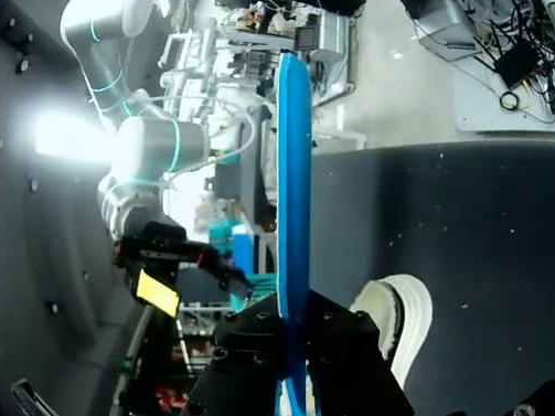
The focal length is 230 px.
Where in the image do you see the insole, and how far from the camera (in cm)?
[294, 192], 7.7 cm

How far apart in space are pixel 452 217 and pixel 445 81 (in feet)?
3.42

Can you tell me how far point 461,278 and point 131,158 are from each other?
0.42m

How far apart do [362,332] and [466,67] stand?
105.2 centimetres

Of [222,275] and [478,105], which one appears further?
[478,105]

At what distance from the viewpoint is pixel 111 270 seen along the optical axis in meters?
3.48

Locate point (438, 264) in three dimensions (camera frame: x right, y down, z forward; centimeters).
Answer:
(15.1, 5.3, 17.7)

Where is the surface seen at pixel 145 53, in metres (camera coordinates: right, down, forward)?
(-2.747, -3.096, 3.380)

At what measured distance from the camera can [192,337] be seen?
370.1 cm

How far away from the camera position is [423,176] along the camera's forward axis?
201 millimetres

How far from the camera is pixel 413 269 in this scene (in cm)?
21.0

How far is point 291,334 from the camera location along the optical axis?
0.263 feet

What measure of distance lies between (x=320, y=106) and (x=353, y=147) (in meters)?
0.83

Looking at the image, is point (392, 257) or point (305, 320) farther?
point (392, 257)

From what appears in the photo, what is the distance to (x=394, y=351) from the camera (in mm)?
170

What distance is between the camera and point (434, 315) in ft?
0.56

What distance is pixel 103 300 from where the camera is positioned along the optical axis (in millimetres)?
2986

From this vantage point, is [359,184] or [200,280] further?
[200,280]
